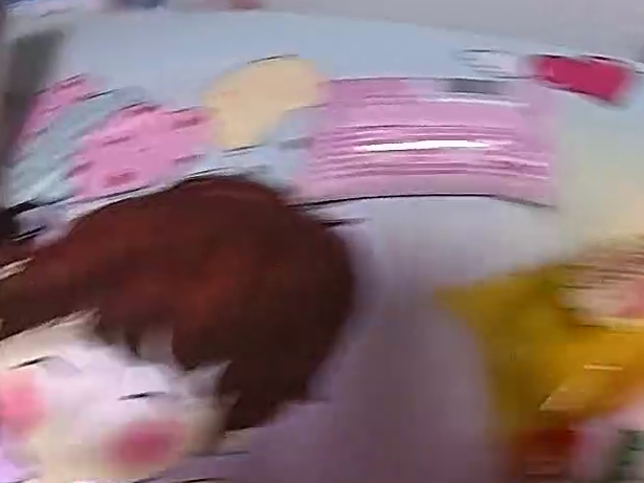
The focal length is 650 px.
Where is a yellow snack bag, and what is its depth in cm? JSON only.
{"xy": [583, 333], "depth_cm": 18.4}
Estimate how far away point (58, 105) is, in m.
0.302
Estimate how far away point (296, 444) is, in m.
0.207
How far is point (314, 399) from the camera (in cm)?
21.6
